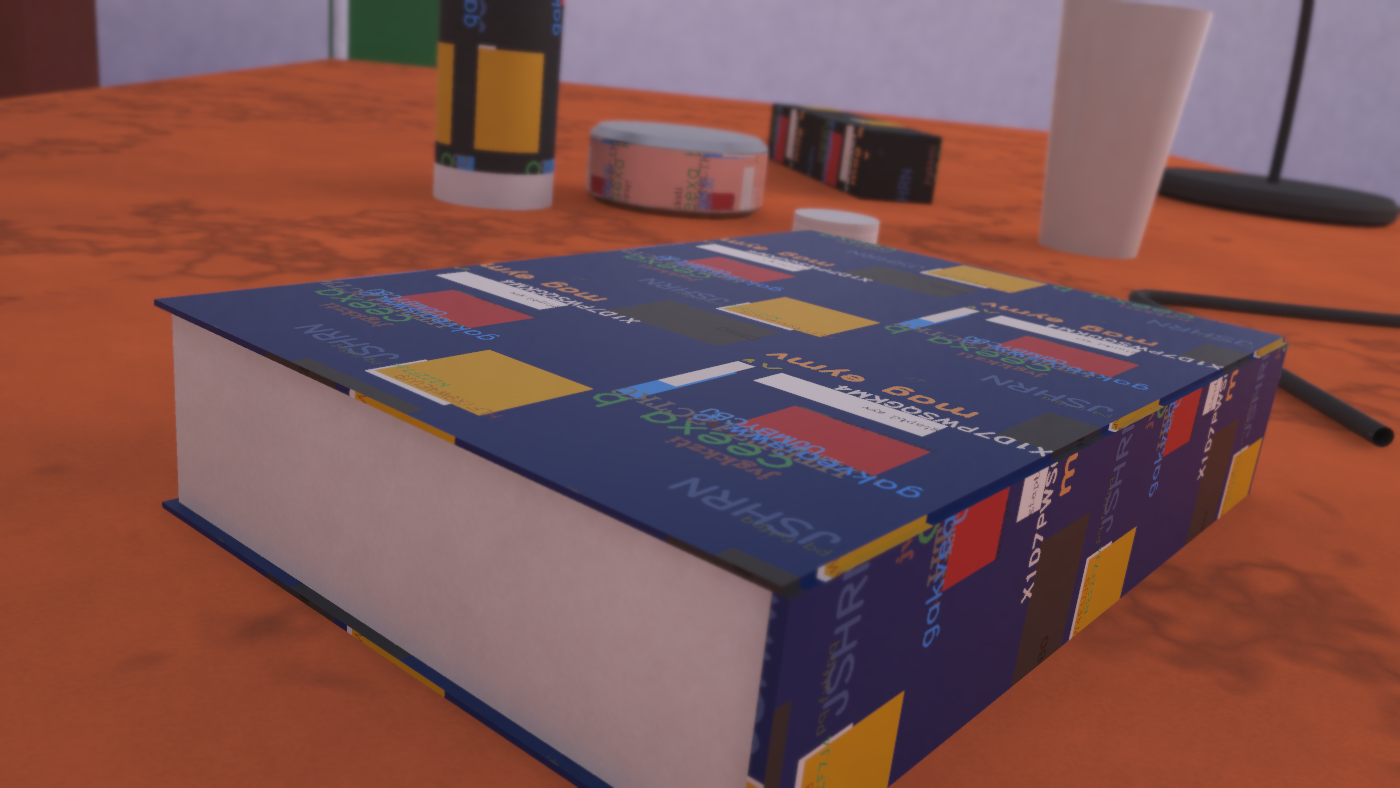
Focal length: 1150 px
Operator: What's the length of the vector from the box near column 855, row 153 to the book near column 712, row 487?
[A] 27.2 centimeters
[B] 55.7 centimeters
Robot: B
Operator: the camera and the cup near column 1114, row 120 more than 30 centimeters apart?
[A] Yes
[B] No
Robot: A
Operator: How far into the scene is the box near column 855, row 153, counting from the camera?
[A] 46.6 centimeters
[B] 65.6 centimeters
Robot: B
Operator: What depth does the camera see the book near column 712, row 487 at?
[A] 12.5 centimeters
[B] 41.4 centimeters
[C] 18.7 centimeters
[D] 27.8 centimeters
Robot: A
Operator: Which is closer to the camera if you compare point column 212, row 379 and the can near column 676, row 170?
[A] point column 212, row 379
[B] the can near column 676, row 170
Robot: A
Operator: Which is further off, point column 433, row 723 or point column 619, row 184?
[A] point column 433, row 723
[B] point column 619, row 184
Robot: B
Operator: What's the distance to point column 1039, row 367 from the camera position?
[A] 29.8 centimeters
[B] 46.6 centimeters
[C] 19.0 centimeters
[D] 72.9 centimeters
Robot: C
